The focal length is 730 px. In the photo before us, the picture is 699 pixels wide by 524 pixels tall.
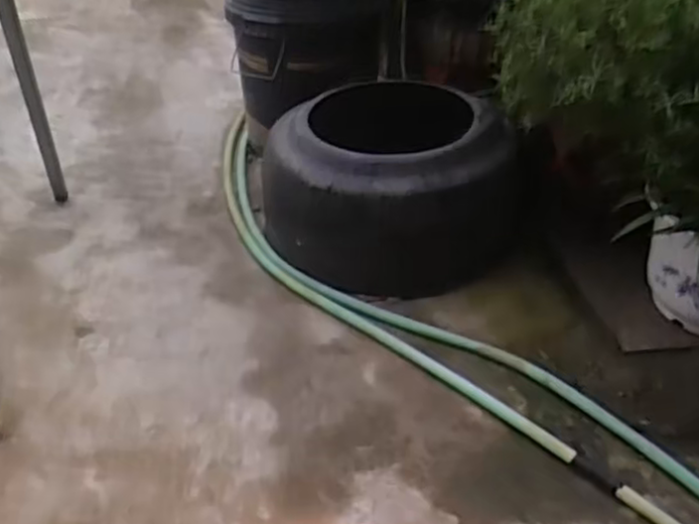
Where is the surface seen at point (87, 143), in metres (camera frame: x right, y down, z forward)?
(-0.630, -0.286, 1.779)

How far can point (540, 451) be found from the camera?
1046 millimetres

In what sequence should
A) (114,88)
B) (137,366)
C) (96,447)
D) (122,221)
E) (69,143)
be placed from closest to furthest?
(96,447), (137,366), (122,221), (69,143), (114,88)

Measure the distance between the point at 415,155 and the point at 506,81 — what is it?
0.673 ft

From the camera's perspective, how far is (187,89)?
2226mm

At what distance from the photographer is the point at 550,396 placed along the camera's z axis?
111.5cm

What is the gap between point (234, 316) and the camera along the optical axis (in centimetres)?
128.2

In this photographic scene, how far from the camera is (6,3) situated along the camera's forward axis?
1184 mm

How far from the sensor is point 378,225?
1246 millimetres

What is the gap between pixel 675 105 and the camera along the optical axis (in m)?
1.043

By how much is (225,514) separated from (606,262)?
780 millimetres

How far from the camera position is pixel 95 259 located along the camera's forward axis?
1433 mm

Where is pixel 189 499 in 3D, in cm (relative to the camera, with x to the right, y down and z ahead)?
(-20.8, 30.9, 95.5)

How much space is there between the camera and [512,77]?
3.885ft

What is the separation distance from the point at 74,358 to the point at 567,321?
2.659 ft

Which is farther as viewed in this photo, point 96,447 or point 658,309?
point 658,309

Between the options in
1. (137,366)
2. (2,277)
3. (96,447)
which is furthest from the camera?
(2,277)

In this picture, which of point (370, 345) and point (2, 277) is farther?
point (2, 277)

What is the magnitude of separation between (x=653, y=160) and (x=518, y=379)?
0.393 m

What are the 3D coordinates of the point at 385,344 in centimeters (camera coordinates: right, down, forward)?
(6.1, 13.9, 122.6)

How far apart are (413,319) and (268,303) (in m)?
0.260

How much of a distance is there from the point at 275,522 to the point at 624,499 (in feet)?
1.536

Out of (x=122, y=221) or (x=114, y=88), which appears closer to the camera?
(x=122, y=221)
